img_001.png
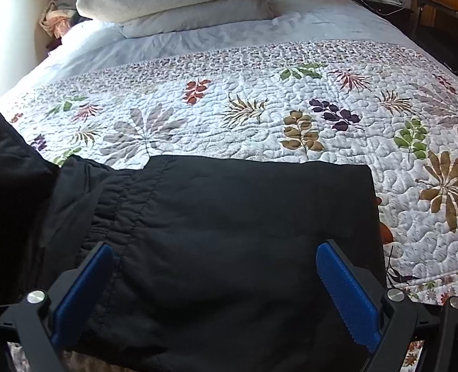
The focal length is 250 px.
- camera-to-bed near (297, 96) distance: 16.5 inches
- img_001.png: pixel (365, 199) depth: 8.3 inches
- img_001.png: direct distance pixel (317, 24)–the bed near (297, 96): 20.4 inches
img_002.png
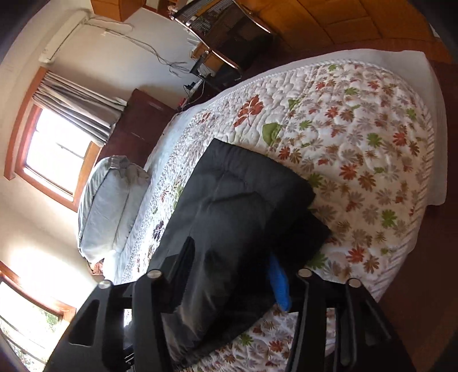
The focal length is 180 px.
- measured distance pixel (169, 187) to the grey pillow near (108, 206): 27.0 inches
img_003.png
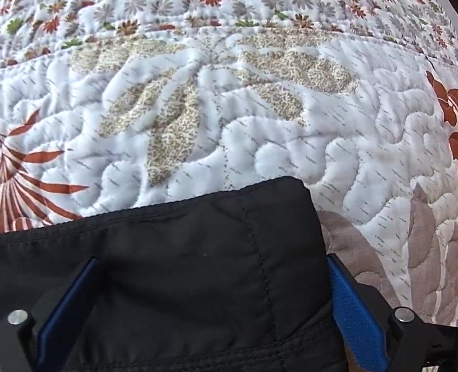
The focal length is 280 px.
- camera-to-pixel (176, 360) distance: 4.0 inches
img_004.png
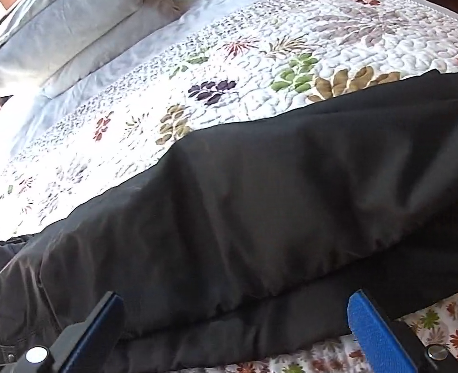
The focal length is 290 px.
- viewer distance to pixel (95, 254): 9.1 inches
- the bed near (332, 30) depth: 16.3 inches
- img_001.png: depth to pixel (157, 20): 31.6 inches
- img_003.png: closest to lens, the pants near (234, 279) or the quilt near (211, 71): The pants
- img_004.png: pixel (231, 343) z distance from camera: 7.4 inches
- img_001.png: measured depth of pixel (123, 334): 6.2 inches
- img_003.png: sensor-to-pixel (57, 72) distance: 5.0 inches
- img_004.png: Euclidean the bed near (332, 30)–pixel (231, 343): 18.4 inches
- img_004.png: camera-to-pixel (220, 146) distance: 8.9 inches
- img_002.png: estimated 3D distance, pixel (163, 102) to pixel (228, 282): 84.5 inches
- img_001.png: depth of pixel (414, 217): 9.1 inches
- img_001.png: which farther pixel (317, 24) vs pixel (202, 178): Pixel (317, 24)
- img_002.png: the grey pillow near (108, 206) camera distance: 36.2 inches
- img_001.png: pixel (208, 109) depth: 17.8 inches
